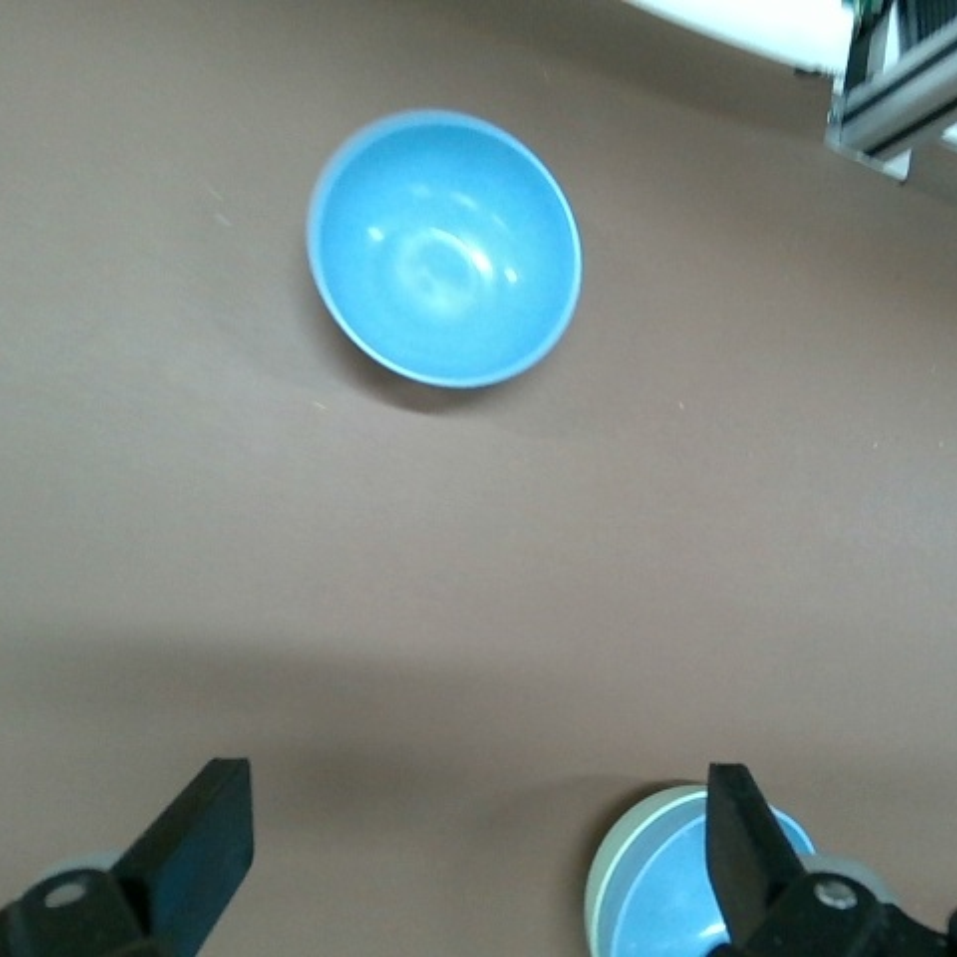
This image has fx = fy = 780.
the blue bowl at (441, 228) lateral displacement from the gripper axis: Left: 3.8cm
jaw tips to the blue bowl at (441, 228) forward along the tool axis: 26.6cm
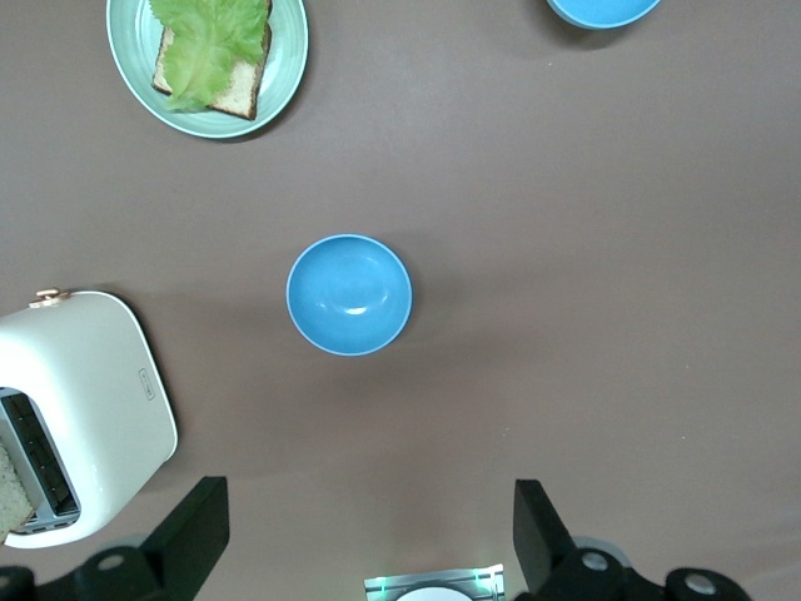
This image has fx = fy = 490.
the blue bowl at (348, 287) lateral displacement from the gripper axis: Left: 5.5cm
jaw tips to the toaster forward along the tool axis: 28.7cm
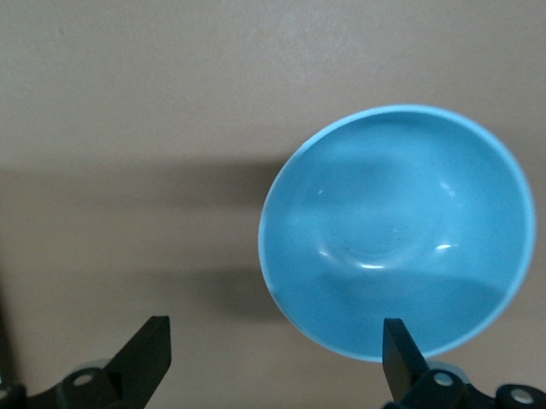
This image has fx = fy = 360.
the blue bowl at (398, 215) lateral displacement from the gripper axis: Right: 6.8cm
jaw tips to the blue bowl forward along the tool axis: 5.6cm
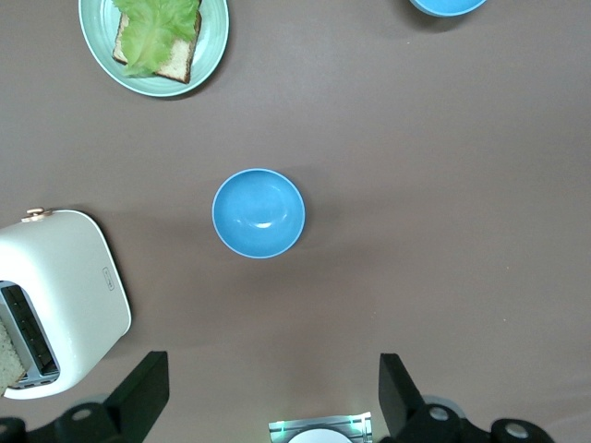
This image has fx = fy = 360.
the toaster lateral displacement from the gripper axis: Left: 29.0cm
jaw tips to the blue bowl at (257, 208) forward along the tool axis: 40.0cm
